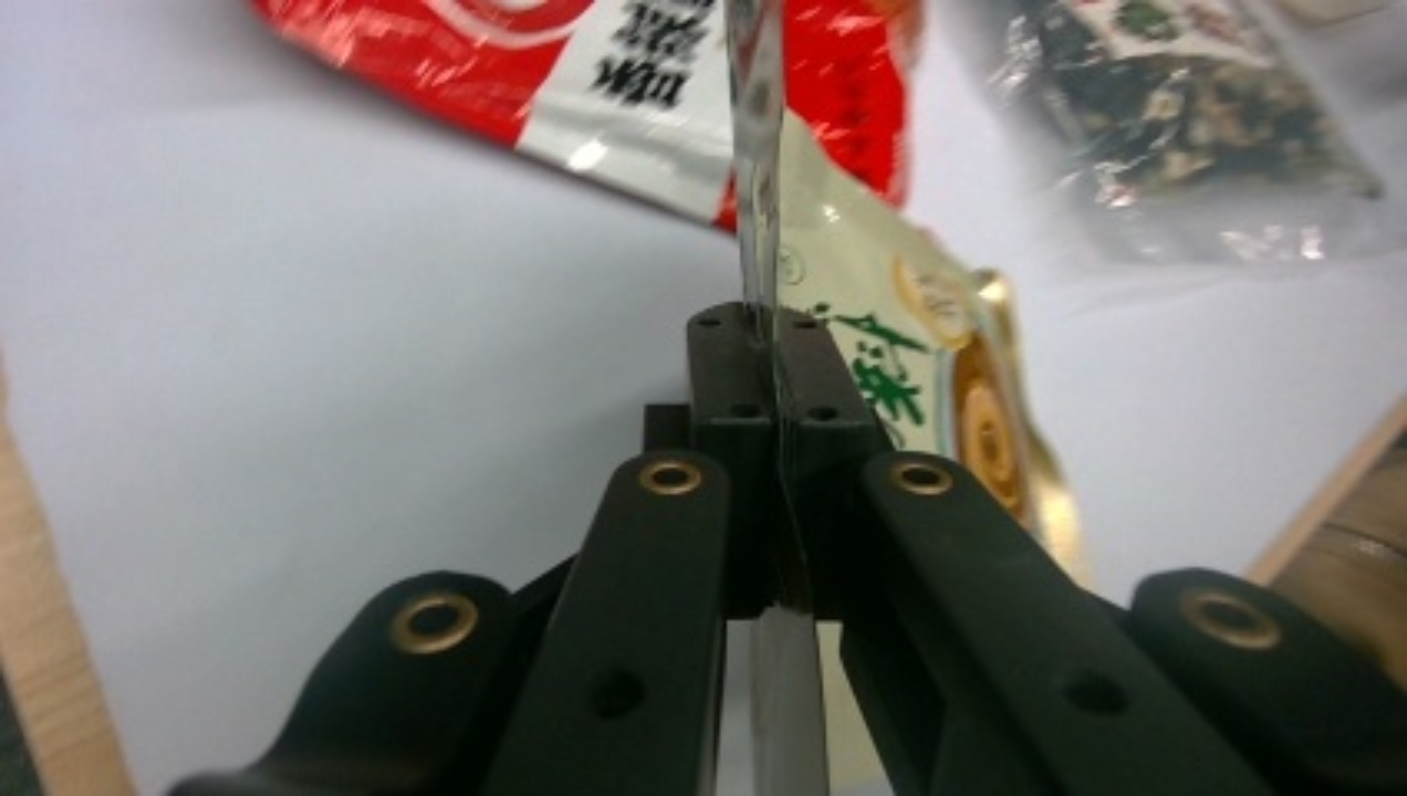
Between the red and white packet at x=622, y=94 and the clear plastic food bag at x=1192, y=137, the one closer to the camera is the red and white packet.
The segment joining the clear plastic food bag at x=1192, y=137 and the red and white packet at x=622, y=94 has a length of 212 mm.
